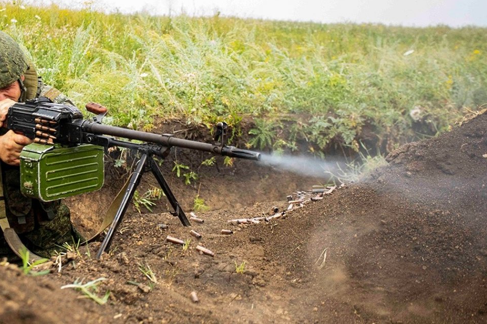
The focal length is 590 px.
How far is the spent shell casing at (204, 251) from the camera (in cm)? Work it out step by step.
Opposite edges: (195, 246), (214, 255)
Real size ≈ 15.0 cm
Size in pixels = √((214 − 195)² + (255 − 246)²) = 21 px
Distance = focal length × real size / size in pixels = 590 × 15.0 / 21 = 421.4 cm
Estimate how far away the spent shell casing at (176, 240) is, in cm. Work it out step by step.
Opposite edges: (166, 237), (185, 243)
Real size ≈ 14.6 cm
Size in pixels = √((185 − 166)² + (243 − 237)²) = 20 px
Distance = focal length × real size / size in pixels = 590 × 14.6 / 20 = 430.7 cm
